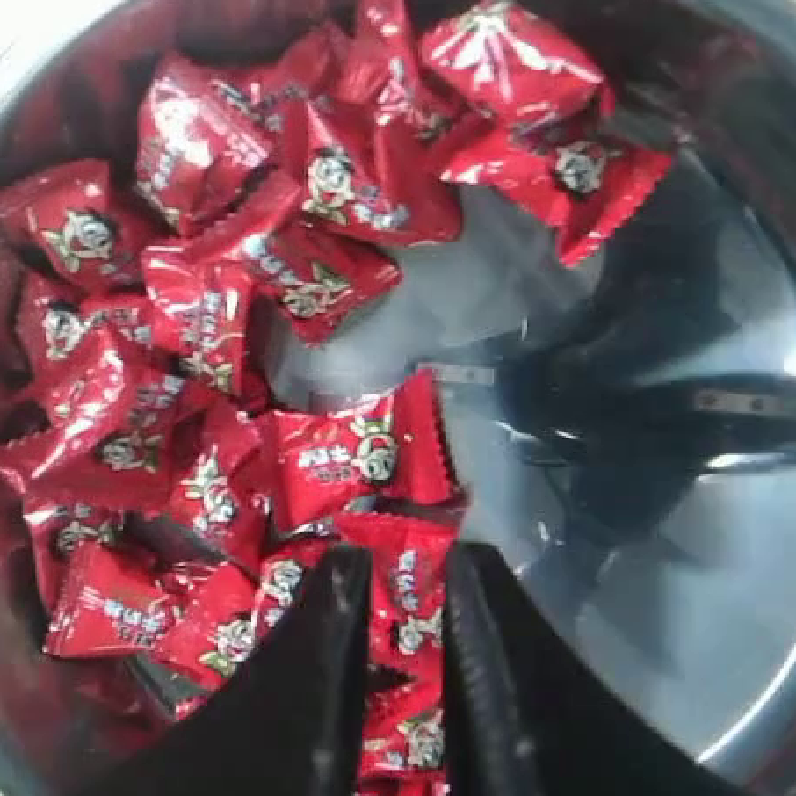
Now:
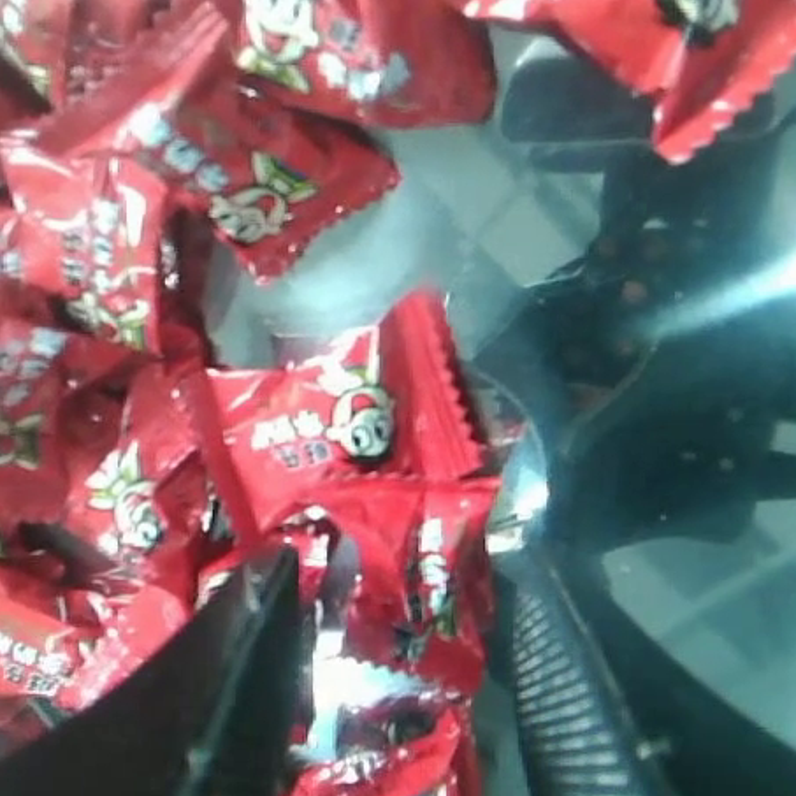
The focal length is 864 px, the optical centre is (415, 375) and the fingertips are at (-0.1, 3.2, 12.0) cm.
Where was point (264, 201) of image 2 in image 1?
[317, 291]
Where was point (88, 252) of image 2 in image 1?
[199, 324]
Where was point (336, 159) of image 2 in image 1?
[361, 265]
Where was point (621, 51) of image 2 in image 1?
[533, 204]
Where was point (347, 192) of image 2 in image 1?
[367, 286]
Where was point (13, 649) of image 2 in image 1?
[123, 613]
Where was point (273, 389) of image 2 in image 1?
[317, 428]
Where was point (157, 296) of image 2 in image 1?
[242, 354]
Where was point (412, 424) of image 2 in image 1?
[408, 462]
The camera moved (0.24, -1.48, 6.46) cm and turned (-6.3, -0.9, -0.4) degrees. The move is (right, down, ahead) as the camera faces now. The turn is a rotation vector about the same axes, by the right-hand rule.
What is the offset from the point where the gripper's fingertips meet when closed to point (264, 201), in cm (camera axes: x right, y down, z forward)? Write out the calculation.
In image 1: (317, 291)
Lens distortion: small
With the camera's turn undone = (317, 291) rotated by (6.3, 0.9, 0.4) degrees = (330, 193)
Disparity in x = 330 - 264 = 66 px
Pixels from centre = 330 - 415 = -85 px
Depth = (focal length * move right - pixels from centre * move ahead) / disparity = (864 * 0.24 - (-85) * 6.46) / 66 = (207.36 - (-549.1)) / 66 = 756.46 / 66 = 11.5 cm
Right of the camera = (x - centre x) * depth / focal length = (264 - 415) * 11.5 / 864 = -2.0 cm
Down from the camera = (y - centre y) * depth / focal length = (201 - 375) * 11.5 / 864 = -2.3 cm
Offset = (right, down, depth) - fingertips = (-2.0, -2.3, 11.5) - (-0.1, 3.2, 12.0) = (-1.9, -5.5, -0.5) cm
If I closed now, would that point be between the fingertips? no
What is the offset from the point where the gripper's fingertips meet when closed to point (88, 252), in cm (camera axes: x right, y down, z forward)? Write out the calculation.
In image 1: (199, 324)
Lens distortion: small
With the camera's turn undone = (199, 324) rotated by (6.3, 0.9, 0.4) degrees = (211, 227)
Disparity in x = 211 - 88 = 123 px
Pixels from centre = 211 - 415 = -204 px
Depth = (focal length * move right - pixels from centre * move ahead) / disparity = (864 * 0.24 - (-204) * 6.46) / 123 = (207.36 - (-1317.84)) / 123 = 1525.2 / 123 = 12.4 cm
Right of the camera = (x - centre x) * depth / focal length = (88 - 415) * 12.4 / 864 = -4.7 cm
Down from the camera = (y - centre y) * depth / focal length = (252 - 375) * 12.4 / 864 = -1.8 cm
Offset = (right, down, depth) - fingertips = (-4.7, -1.8, 12.4) - (-0.1, 3.2, 12.0) = (-4.6, -5.0, 0.4) cm
If I closed now, would that point be between the fingertips? no
